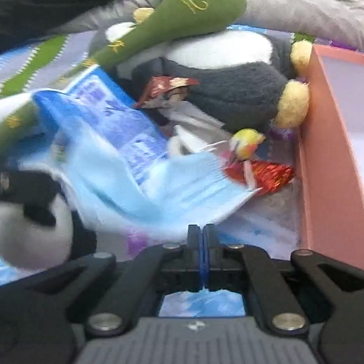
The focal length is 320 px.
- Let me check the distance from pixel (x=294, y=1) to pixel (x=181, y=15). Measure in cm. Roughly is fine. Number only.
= 33
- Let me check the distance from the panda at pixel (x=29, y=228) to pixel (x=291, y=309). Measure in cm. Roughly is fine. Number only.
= 14
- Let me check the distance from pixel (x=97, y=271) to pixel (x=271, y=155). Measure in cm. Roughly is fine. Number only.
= 32
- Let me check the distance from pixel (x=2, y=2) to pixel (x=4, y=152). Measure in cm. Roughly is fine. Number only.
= 40
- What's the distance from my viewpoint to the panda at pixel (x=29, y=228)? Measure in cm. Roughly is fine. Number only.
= 16
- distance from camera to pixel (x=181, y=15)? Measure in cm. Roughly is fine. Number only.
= 34
